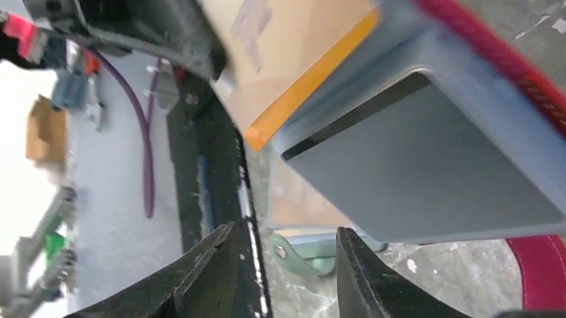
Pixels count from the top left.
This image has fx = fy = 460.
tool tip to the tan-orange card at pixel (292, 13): 6.9 centimeters
